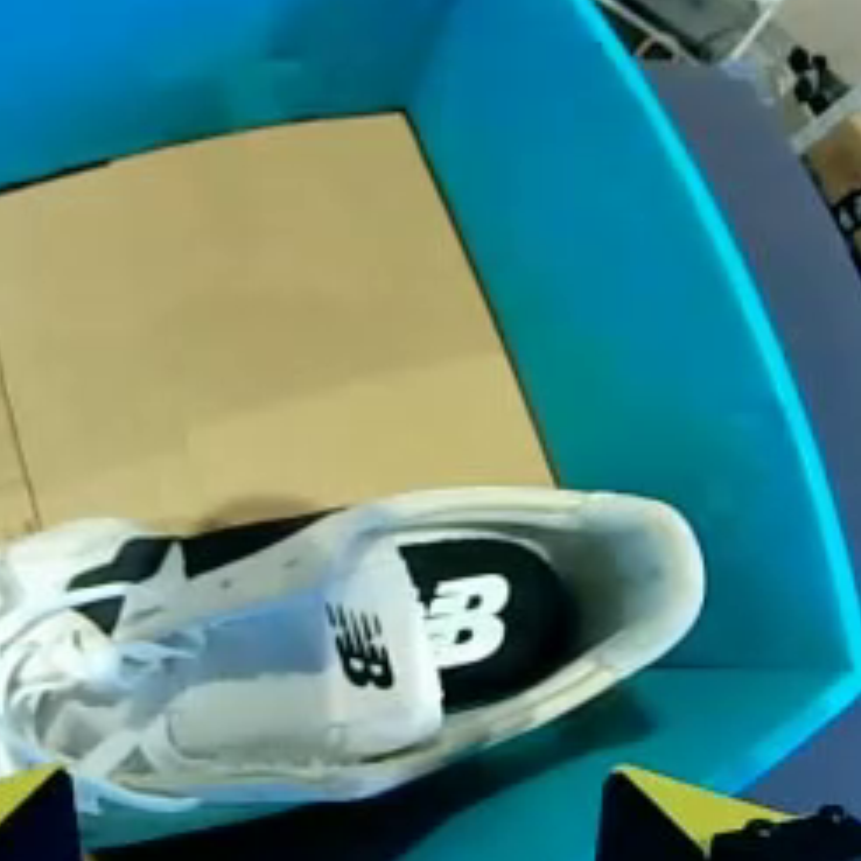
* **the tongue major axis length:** 6.6 cm
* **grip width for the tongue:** 4.2 cm
